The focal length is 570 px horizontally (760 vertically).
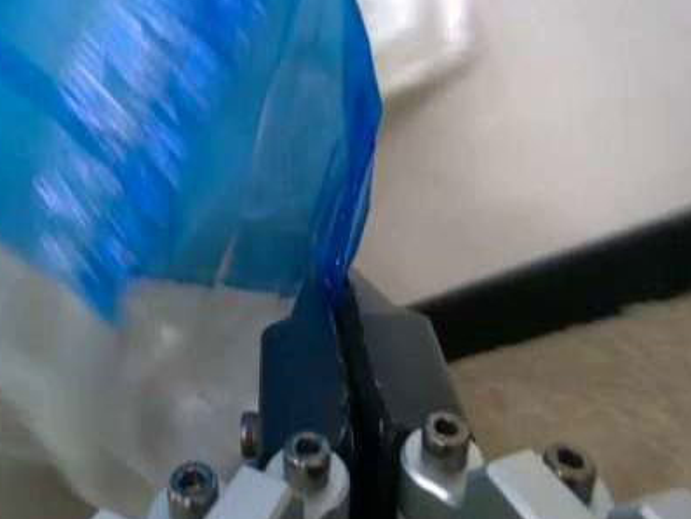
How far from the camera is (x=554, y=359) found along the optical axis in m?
0.456

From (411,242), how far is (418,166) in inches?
2.00

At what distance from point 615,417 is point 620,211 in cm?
11.8

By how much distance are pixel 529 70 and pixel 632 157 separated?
8.5cm

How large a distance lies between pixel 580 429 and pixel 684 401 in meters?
0.060

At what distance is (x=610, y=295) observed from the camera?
1.498 ft

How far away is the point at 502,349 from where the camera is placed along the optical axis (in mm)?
494

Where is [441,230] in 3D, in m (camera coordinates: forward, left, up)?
(0.481, -0.076, 0.017)

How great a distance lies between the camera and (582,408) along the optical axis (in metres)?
0.405

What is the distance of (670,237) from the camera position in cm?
43.5

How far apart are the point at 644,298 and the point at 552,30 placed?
165 millimetres

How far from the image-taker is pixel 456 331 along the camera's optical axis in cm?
50.1

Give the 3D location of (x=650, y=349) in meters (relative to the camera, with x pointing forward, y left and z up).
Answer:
(0.418, -0.208, -0.047)

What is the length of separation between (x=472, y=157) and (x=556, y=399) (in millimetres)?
148

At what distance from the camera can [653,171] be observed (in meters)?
0.426

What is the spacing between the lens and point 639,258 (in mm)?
444

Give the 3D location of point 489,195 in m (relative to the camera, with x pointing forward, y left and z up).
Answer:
(0.462, -0.110, 0.037)

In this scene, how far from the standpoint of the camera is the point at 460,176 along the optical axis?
0.463 meters
